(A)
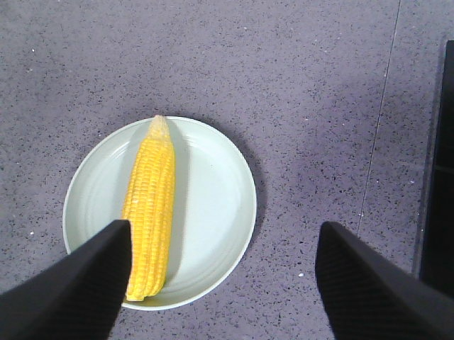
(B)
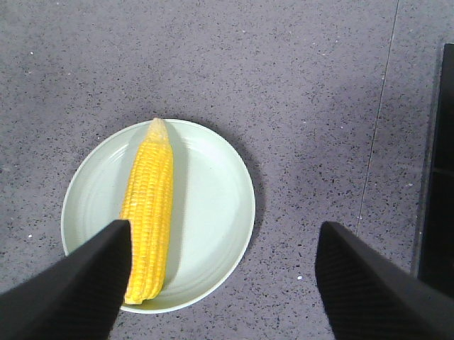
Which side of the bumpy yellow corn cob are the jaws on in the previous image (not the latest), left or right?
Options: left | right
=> right
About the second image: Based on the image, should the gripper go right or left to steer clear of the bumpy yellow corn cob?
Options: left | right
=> right
